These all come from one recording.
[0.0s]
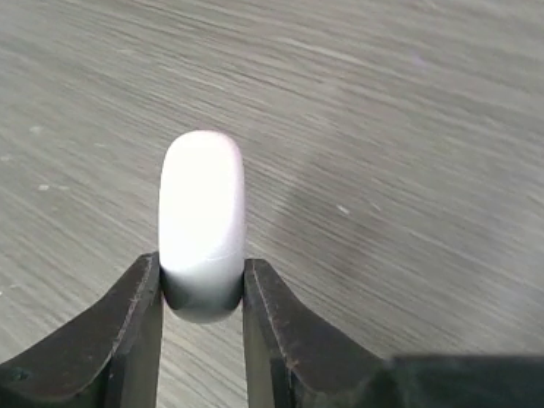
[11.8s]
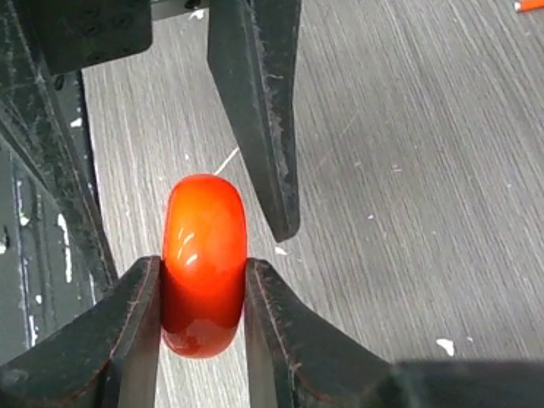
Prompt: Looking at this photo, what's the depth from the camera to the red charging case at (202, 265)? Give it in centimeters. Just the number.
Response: 13.3

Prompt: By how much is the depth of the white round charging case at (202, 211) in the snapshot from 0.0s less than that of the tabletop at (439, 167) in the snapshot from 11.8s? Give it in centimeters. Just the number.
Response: 20.7

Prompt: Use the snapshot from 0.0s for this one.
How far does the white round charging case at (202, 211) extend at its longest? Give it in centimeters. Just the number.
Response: 4.6

